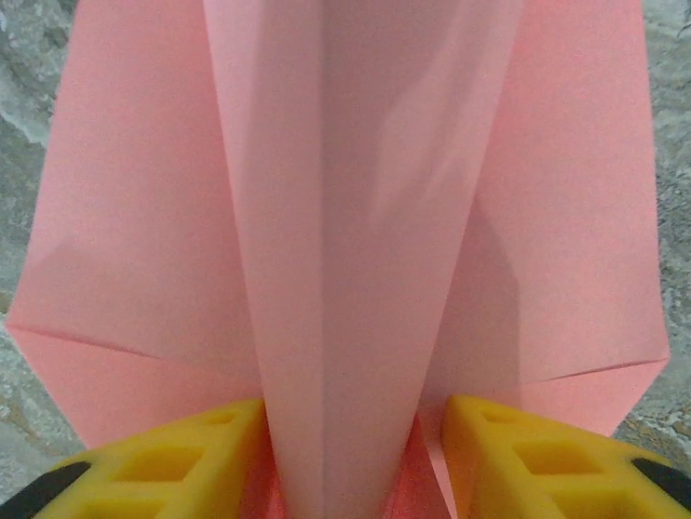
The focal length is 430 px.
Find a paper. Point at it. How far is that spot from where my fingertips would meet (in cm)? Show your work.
Where the fingertips would meet: pixel (356, 419), depth: about 9.3 cm
Paper: pixel (272, 173), depth: about 5.8 cm
Ahead = object depth - fingertip depth = 5.8 - 9.3 = -3.5 cm
Right of the fingertips: about -1.2 cm
Down from the fingertips: about -4.7 cm
Straight-line distance = sqrt(ahead^2 + right^2 + down^2) = sqrt((-3.5)^2 + (-1.2)^2 + (-4.7)^2) = 6.0 cm
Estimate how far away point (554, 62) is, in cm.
7.7
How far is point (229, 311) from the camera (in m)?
0.078
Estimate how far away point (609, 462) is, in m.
0.061
